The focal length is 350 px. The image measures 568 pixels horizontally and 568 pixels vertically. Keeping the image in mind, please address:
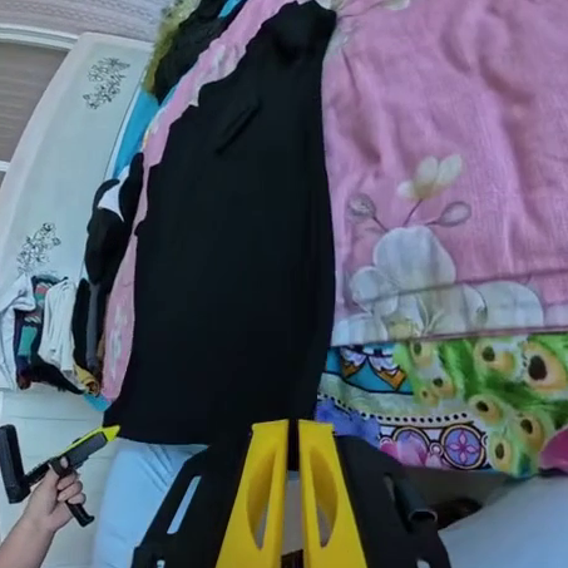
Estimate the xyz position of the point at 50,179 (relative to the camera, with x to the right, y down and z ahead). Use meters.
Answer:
(-1.014, -0.553, 1.437)

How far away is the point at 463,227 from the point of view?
18.1cm

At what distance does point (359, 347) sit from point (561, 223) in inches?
5.64

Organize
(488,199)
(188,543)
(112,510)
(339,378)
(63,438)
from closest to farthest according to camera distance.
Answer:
(188,543), (488,199), (339,378), (112,510), (63,438)

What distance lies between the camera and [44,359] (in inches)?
35.09

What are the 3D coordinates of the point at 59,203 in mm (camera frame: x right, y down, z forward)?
(-962, -429, 1432)

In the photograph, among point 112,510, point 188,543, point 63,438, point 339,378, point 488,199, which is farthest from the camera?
point 63,438

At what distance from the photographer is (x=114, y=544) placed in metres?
0.388

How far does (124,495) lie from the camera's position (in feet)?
1.523

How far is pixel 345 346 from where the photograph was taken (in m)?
0.241

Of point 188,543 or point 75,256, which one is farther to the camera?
point 75,256

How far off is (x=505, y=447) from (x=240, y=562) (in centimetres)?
18.1

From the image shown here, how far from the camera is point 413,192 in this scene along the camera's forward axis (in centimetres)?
21.1

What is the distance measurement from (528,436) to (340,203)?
0.194 metres

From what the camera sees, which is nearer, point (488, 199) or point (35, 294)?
point (488, 199)

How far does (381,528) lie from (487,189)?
174mm

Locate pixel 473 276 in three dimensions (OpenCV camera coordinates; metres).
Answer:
(0.096, -0.010, 0.173)

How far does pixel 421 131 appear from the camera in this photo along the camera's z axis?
0.218m

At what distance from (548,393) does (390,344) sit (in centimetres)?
9.8

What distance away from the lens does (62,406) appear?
1.315 metres

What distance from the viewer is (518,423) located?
0.158m

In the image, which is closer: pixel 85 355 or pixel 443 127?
pixel 443 127

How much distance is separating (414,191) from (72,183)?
1.690 m
